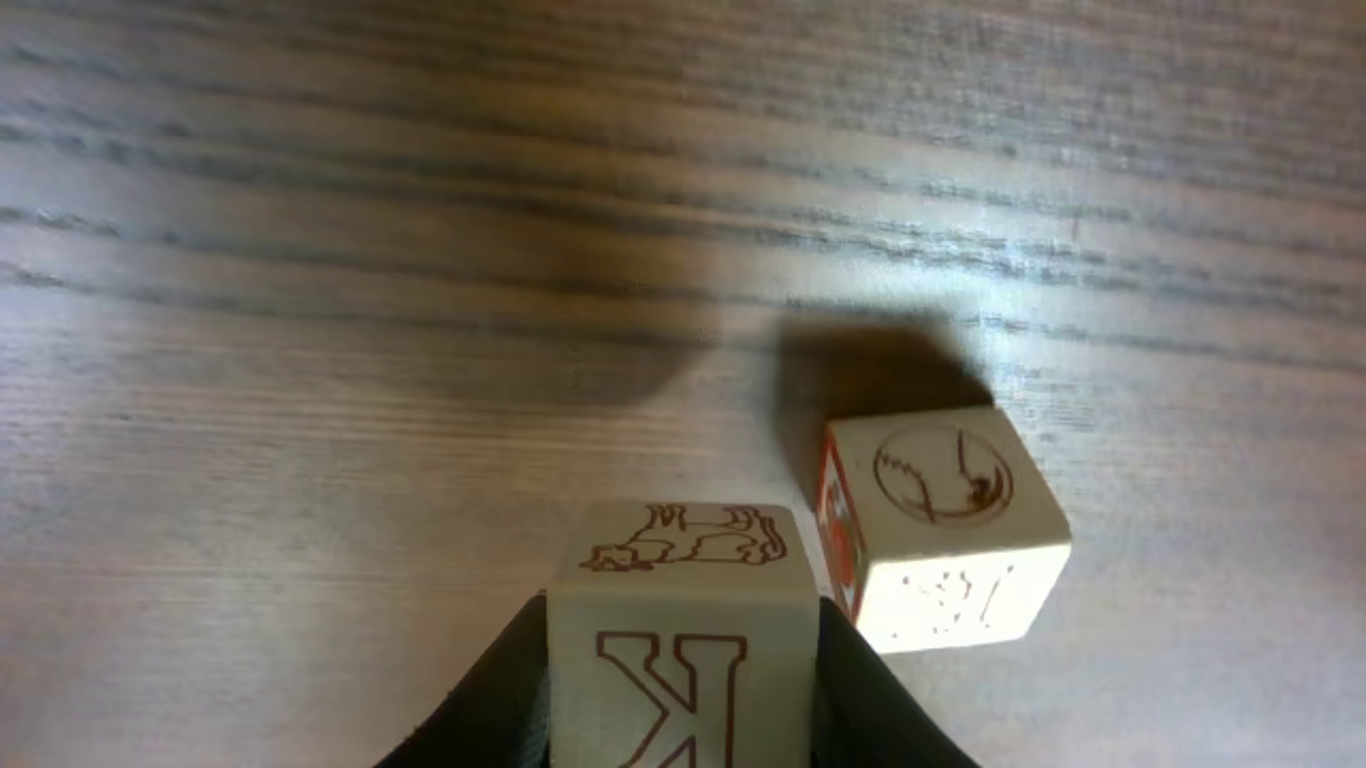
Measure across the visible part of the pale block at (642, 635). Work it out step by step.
Physical size ~ 3.0 cm
Edge pixels: (549, 635), (816, 635)
Size in the image = 816 - 549 = 267 px
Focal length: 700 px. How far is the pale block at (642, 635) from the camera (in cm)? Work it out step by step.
Depth = focal length * physical size / size in the image = 700 * 3.0 / 267 = 7.9 cm
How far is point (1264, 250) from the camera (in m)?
0.103
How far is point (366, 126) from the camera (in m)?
0.082
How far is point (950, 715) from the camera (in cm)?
21.5
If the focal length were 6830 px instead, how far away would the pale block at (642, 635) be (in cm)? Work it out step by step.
Depth = focal length * physical size / size in the image = 6830 * 3.0 / 267 = 76.7 cm
